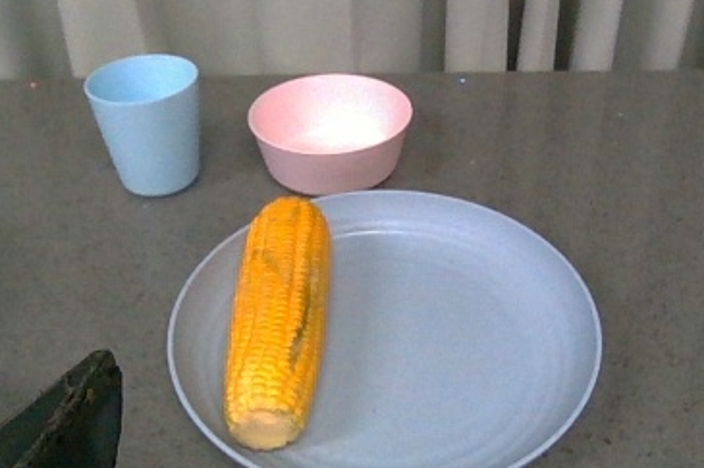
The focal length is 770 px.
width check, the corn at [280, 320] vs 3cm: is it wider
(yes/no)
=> Yes.
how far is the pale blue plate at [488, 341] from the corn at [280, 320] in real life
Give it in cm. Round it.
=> 12cm.
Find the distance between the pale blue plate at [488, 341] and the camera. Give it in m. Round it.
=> 0.42m.
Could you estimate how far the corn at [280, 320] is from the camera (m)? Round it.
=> 0.37m.
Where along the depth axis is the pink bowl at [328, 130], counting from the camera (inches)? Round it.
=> 24in.
